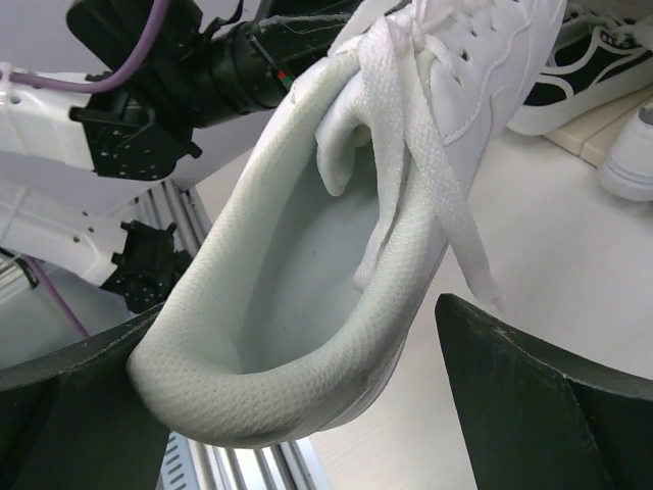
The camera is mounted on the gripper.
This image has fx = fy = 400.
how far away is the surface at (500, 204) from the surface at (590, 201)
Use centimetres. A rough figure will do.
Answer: 10
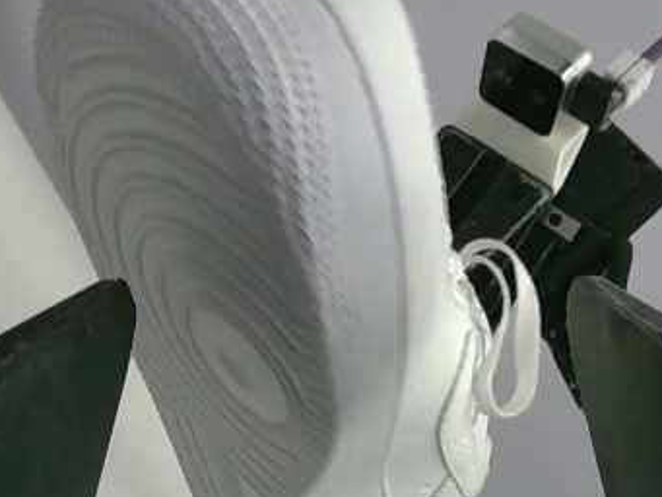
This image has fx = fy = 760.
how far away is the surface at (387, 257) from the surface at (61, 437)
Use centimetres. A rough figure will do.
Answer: 6
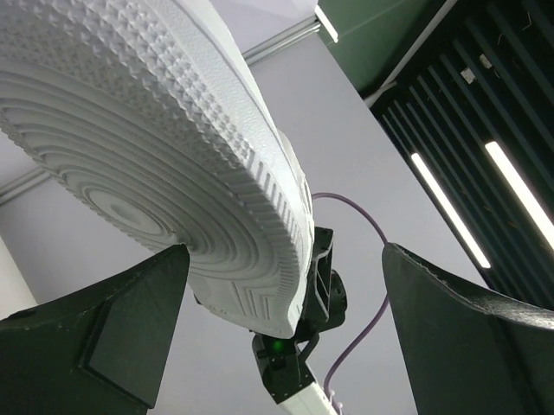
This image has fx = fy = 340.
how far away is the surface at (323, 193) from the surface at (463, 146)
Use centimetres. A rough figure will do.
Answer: 185
